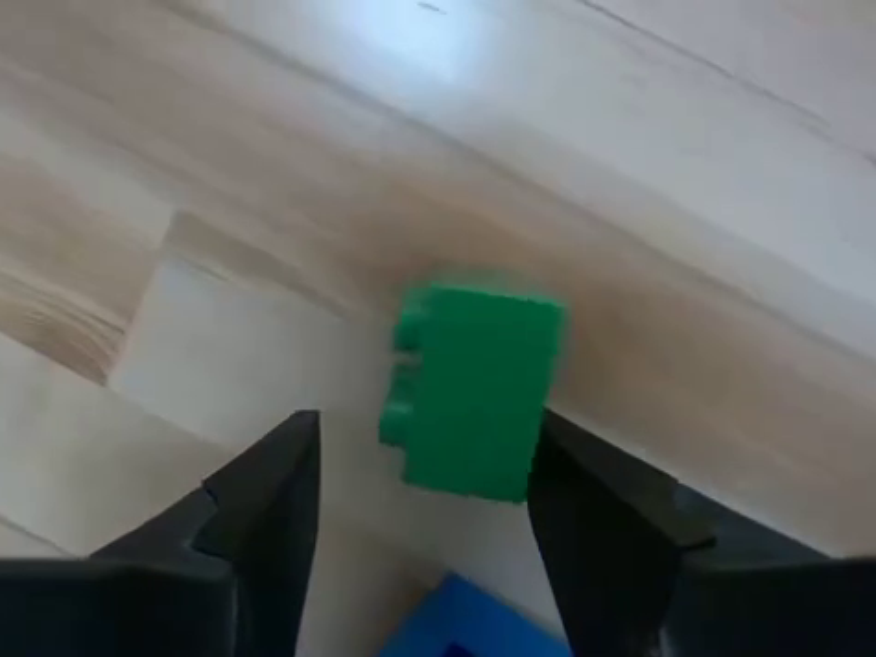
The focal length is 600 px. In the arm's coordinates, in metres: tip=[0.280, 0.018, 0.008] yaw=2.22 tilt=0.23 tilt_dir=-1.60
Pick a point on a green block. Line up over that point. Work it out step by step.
Green block: at (474, 386)
Going straight down, the gripper lands at: (413, 439)
Error right in the picture ≈ 0.010 m
Error up in the picture ≈ 0.017 m
Picture right, in the arm's axes = (cos(yaw), sin(yaw)) = (cos(2.22), sin(2.22)) = (-0.605, 0.797)
Picture up, in the arm's axes = (-sin(yaw), cos(yaw)) = (-0.797, -0.605)
Move = error right × picture right + error up × picture up = 0.010 × (-0.605, 0.797) + 0.017 × (-0.797, -0.605) = (-0.020, -0.002) m
Goal = tip + move = (0.280, 0.018) + (-0.020, -0.002) = (0.260, 0.016) m
Length of the move = √((-0.020)² + (-0.002)²) = 0.02010 m
Lined up already (within 0.02 m)? 0.02010 ≥ 0.02, so no
